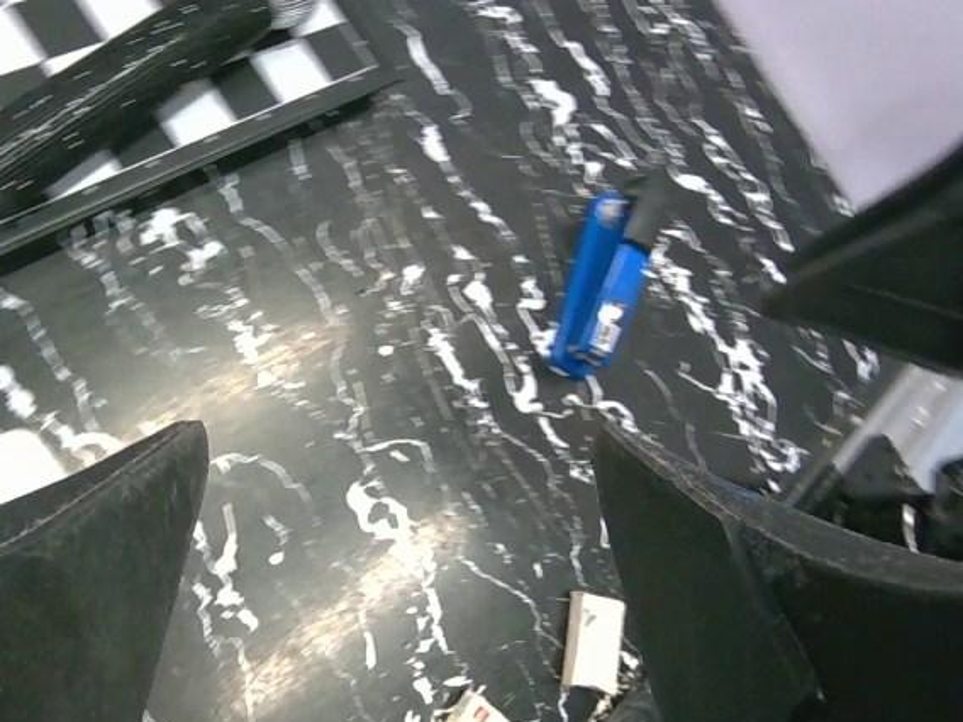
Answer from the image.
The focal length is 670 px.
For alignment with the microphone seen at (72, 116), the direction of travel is left.
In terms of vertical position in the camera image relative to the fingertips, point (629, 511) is further down.
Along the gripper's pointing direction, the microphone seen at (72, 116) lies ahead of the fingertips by 8.3 in.
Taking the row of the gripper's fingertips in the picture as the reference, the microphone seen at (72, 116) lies above it.
